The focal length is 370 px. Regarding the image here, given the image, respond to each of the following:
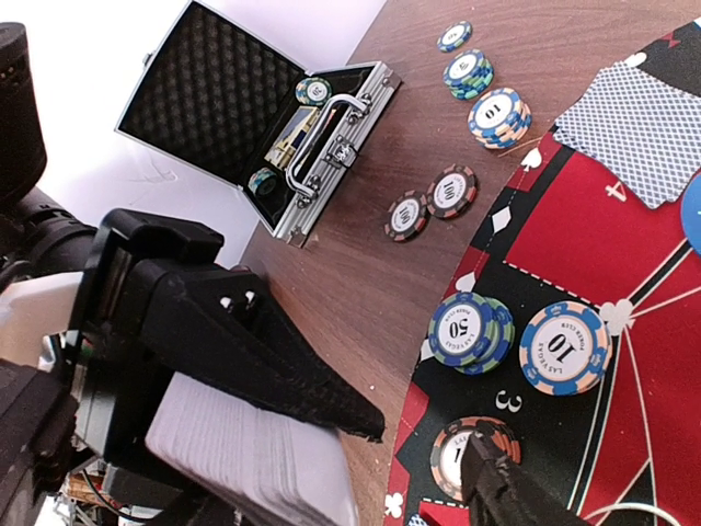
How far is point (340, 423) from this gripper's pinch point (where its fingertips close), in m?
0.01

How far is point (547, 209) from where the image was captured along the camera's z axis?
178 mm

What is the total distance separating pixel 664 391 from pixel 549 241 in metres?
0.09

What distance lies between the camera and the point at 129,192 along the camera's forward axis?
460 millimetres

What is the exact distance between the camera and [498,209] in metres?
0.20

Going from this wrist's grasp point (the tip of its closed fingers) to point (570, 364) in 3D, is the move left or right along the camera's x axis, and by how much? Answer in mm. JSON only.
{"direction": "right", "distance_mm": 85}

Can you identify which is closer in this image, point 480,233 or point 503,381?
point 503,381

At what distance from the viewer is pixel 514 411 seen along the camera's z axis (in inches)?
6.00

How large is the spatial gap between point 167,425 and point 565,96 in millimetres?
252

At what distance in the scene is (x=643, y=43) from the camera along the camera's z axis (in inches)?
6.03

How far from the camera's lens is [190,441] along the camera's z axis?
0.217 feet

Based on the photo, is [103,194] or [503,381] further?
[103,194]

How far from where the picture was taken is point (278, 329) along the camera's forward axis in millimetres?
133

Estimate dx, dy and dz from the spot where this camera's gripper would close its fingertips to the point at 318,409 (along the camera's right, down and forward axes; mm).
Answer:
(-13, -11, 9)

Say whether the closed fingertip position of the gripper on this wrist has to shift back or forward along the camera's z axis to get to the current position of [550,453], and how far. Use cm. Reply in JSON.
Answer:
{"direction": "forward", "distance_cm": 3.9}

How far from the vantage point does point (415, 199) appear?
0.26 metres

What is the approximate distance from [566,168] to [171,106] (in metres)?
0.47

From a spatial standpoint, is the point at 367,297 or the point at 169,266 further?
the point at 367,297

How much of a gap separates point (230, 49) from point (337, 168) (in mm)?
261

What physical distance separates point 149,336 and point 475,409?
15.0 centimetres

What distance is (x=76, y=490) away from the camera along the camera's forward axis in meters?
0.54

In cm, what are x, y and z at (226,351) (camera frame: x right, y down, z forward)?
(-3.4, 2.4, 9.1)

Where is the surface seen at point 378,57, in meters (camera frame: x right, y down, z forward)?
(0.028, -0.254, 0.420)

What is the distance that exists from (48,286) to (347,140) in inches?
11.89

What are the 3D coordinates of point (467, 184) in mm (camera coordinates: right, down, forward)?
(71, -48, 229)

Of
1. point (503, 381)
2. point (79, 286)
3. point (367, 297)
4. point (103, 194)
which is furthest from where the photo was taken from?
point (103, 194)

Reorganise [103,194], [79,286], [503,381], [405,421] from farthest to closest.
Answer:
[103,194], [405,421], [503,381], [79,286]
